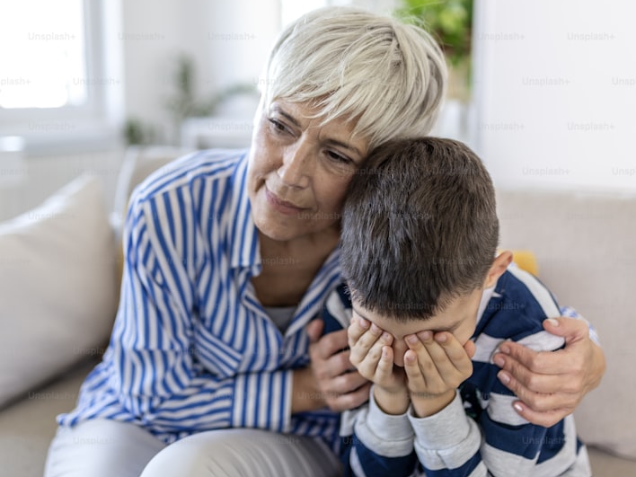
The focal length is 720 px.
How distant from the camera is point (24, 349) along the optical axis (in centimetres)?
137

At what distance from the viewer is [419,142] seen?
0.99 m

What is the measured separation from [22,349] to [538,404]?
0.95m

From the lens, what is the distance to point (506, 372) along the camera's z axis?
99cm

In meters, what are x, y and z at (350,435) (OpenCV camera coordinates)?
(0.05, 0.32, 1.17)

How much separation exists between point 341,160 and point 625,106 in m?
1.12

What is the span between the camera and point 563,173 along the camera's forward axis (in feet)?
6.62

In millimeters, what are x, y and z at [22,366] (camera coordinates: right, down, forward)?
(-575, 249, 1374)

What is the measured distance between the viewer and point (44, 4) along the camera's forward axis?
3.66 meters

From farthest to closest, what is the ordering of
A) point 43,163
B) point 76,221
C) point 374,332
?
1. point 43,163
2. point 76,221
3. point 374,332

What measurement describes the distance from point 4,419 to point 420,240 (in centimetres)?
93

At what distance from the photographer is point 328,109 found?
998 millimetres

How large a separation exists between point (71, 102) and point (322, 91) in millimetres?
3327

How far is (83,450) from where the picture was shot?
1.14 m

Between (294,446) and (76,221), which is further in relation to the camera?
(76,221)

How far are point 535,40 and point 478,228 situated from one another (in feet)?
4.10

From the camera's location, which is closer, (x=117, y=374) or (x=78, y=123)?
(x=117, y=374)

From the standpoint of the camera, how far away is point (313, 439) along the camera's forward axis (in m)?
1.26

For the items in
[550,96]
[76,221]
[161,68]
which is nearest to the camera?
[76,221]

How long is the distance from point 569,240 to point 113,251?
96cm

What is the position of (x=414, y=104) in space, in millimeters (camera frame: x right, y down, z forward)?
(142, -197, 1068)

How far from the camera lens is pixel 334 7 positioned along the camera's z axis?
1093mm

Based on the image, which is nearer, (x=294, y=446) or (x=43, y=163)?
(x=294, y=446)
